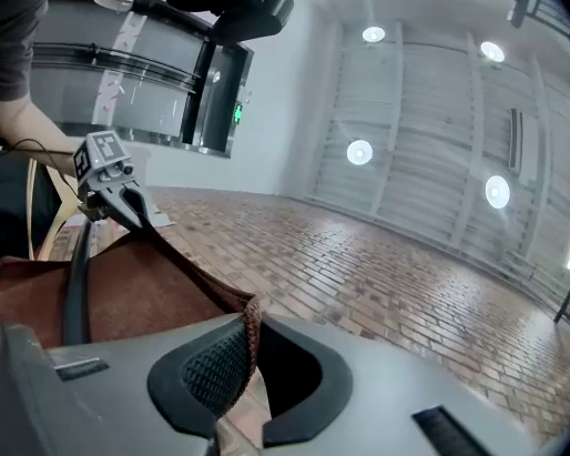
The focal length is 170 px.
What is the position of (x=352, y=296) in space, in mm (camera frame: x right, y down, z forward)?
(261, 259, 607)

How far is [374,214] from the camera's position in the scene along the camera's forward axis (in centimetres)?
374.8

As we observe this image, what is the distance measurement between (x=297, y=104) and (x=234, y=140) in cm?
199.4

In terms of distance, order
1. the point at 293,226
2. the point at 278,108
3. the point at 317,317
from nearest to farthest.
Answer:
the point at 317,317
the point at 293,226
the point at 278,108

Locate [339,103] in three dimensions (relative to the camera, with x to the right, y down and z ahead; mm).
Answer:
(1587, -3344, 3940)

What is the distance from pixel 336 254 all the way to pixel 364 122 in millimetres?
4233

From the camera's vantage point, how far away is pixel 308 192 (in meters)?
4.549

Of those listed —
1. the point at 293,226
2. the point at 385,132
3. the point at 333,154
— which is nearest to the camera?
the point at 293,226

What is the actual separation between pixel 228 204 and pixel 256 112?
2.149 m

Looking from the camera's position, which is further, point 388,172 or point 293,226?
point 388,172

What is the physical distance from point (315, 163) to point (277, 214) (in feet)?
10.542

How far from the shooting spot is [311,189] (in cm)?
455.0

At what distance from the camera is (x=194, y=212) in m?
1.086

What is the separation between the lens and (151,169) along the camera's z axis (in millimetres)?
1719

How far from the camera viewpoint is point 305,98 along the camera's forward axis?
11.517ft

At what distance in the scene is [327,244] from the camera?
116.3 centimetres

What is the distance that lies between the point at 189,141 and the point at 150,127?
1.890 feet

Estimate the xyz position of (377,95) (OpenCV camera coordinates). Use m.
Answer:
(2.439, -3.271, 3.404)

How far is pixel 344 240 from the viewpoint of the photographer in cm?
140.0

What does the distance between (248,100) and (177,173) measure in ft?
5.610

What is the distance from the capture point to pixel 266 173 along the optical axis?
3.387 metres

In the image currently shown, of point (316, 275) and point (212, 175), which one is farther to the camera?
point (212, 175)
